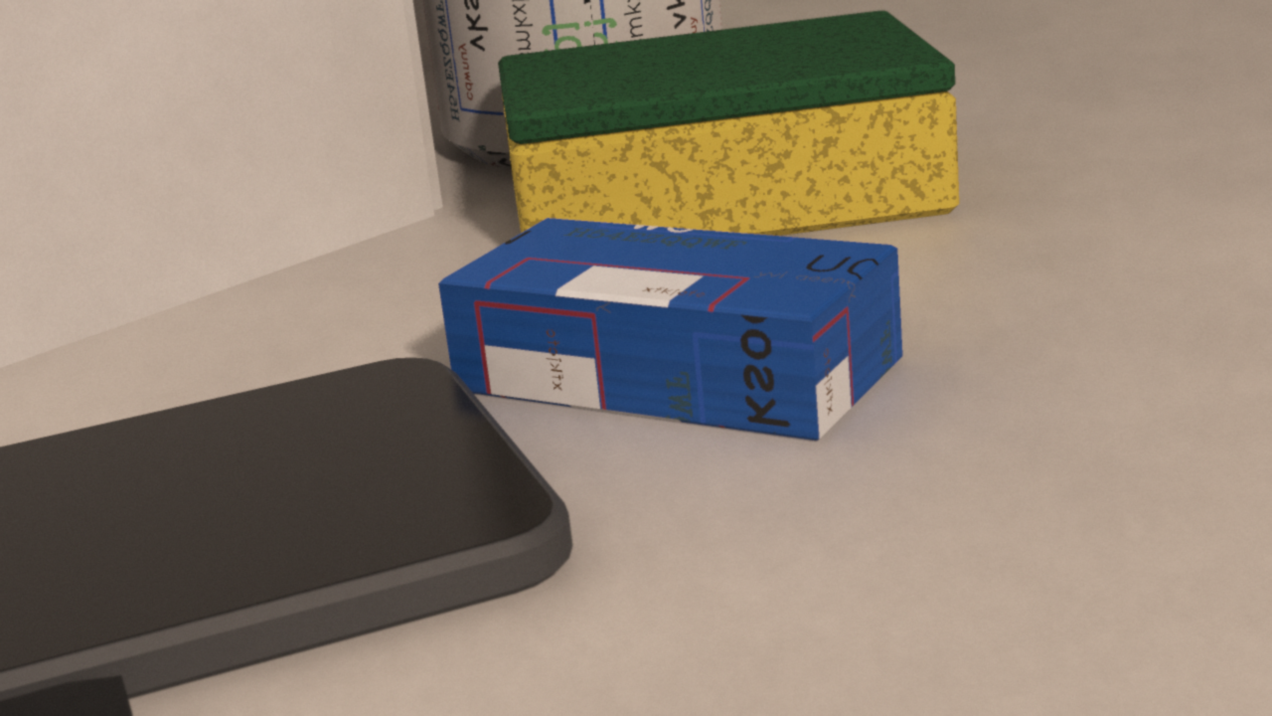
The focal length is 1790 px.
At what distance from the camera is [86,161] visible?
1.124ft

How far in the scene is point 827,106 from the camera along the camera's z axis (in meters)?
0.357

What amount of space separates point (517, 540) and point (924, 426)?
0.238 ft

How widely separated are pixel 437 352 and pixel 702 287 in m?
0.064

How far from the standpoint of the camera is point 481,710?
212 millimetres

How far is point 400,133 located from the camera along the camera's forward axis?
392mm

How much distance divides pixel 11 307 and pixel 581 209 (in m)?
0.111

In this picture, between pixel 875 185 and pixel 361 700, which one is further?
pixel 875 185

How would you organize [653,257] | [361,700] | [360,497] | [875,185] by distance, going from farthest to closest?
[875,185] → [653,257] → [360,497] → [361,700]

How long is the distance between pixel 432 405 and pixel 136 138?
0.108m

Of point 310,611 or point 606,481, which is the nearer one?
point 310,611

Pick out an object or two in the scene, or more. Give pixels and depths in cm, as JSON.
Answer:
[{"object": "sponge", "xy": [736, 128], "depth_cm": 35.5}]

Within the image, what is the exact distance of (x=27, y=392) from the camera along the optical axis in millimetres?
326

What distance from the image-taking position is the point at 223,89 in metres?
0.360

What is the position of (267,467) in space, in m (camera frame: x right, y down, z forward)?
(-0.054, 0.016, 0.264)

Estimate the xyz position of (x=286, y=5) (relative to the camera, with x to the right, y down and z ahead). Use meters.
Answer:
(-0.071, -0.072, 0.366)

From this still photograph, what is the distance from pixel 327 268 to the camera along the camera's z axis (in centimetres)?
37.5

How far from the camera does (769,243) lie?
297 mm
